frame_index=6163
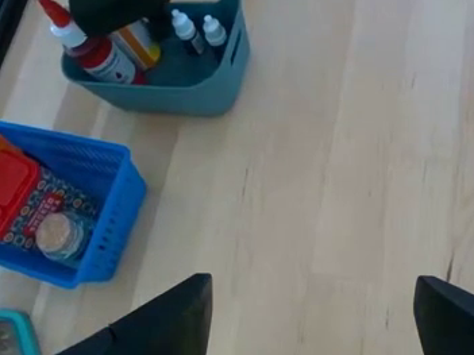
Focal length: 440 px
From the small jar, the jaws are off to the right as seen in the photo.
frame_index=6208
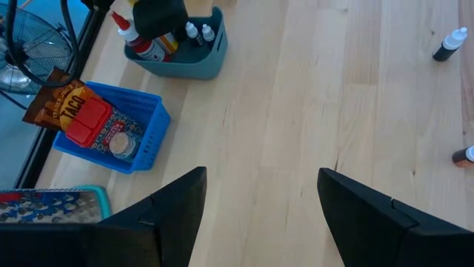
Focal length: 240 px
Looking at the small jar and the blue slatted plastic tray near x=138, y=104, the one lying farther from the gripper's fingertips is the blue slatted plastic tray.
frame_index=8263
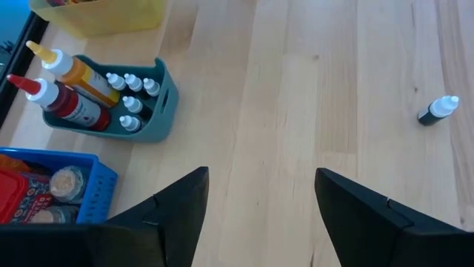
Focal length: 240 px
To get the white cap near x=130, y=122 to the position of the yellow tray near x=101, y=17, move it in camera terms 8 cm to the left, 16 cm up and 7 cm forward.
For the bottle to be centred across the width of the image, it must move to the right.
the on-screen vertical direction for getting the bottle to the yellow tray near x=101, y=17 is up
